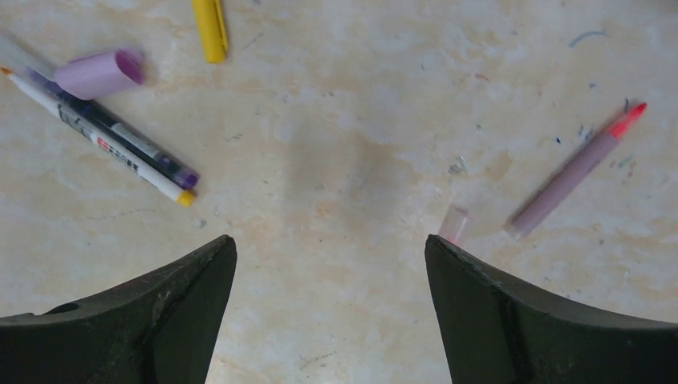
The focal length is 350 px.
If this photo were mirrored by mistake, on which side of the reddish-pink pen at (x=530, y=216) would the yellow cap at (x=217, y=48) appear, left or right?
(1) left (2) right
(2) right
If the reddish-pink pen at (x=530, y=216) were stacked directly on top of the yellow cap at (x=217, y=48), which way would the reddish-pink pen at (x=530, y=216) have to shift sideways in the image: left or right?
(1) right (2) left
(2) left
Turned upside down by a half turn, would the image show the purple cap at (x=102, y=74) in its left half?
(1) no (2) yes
(1) no
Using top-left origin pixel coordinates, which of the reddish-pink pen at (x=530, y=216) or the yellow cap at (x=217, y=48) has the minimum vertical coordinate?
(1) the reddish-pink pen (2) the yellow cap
(2) the yellow cap
